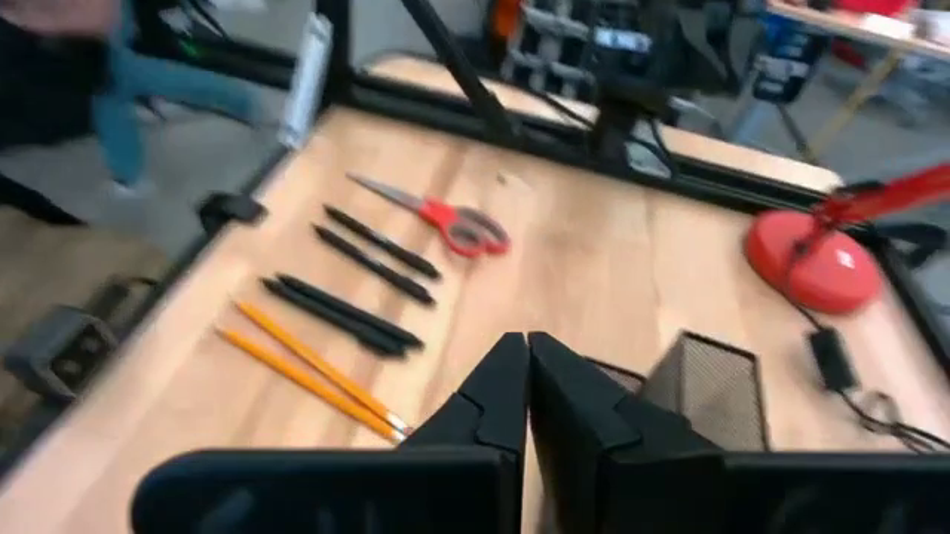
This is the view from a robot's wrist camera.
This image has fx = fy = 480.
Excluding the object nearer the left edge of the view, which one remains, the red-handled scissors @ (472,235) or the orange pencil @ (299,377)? The red-handled scissors.
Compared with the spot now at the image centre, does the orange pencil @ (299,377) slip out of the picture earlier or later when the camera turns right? Earlier.
